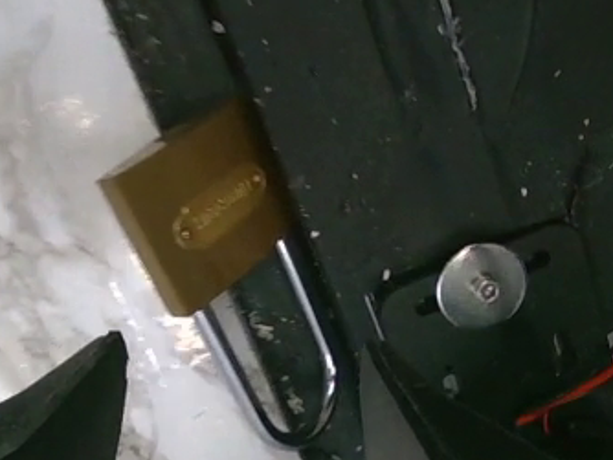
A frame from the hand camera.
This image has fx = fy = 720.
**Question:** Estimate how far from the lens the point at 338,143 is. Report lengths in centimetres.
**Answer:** roughly 22.1 centimetres

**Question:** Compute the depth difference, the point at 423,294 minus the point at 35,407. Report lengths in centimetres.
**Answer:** roughly 13.7 centimetres

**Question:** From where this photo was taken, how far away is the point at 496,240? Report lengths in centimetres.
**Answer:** roughly 23.6 centimetres

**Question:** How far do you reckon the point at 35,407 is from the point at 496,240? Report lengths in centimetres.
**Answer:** roughly 17.0 centimetres

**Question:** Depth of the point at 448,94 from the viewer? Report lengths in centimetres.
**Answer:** roughly 21.9 centimetres

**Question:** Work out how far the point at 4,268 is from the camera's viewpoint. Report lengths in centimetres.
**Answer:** roughly 21.5 centimetres

